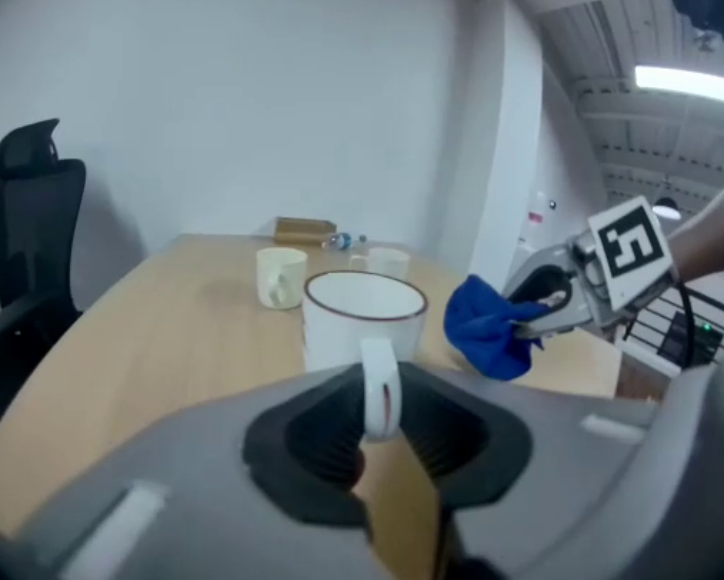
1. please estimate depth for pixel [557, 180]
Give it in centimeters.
About 175.1 cm from the camera.
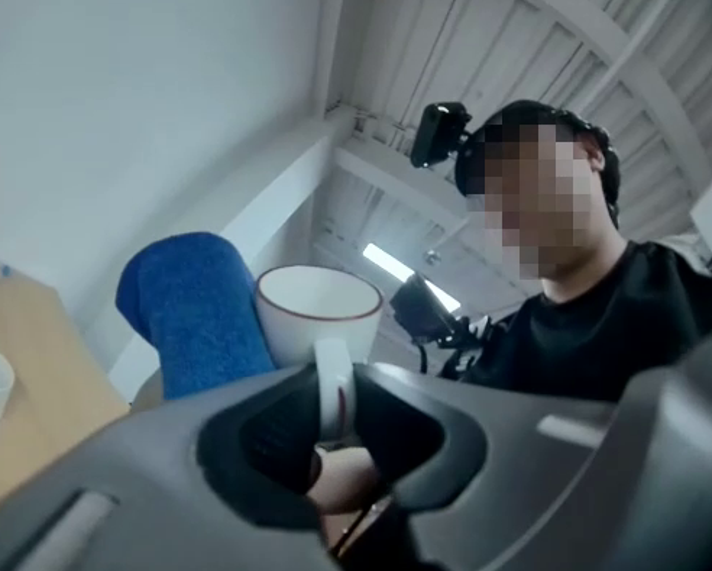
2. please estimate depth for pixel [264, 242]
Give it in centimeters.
About 145.3 cm from the camera.
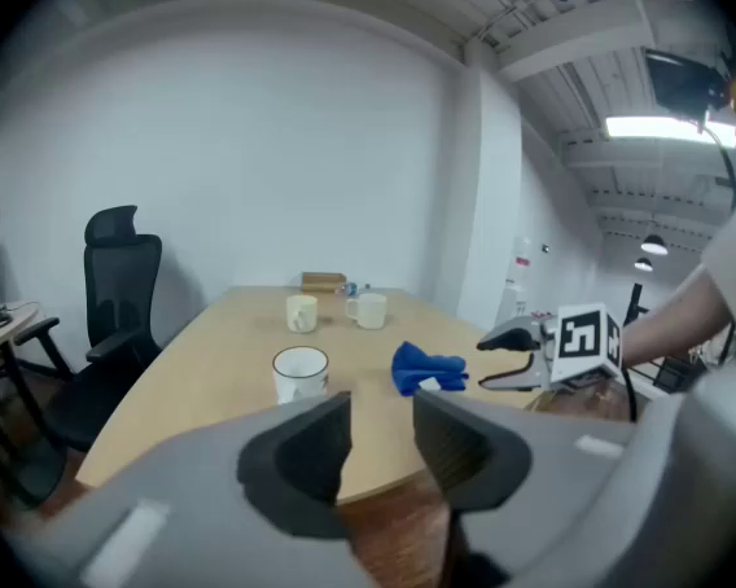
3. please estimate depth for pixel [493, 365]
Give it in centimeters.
About 43.7 cm from the camera.
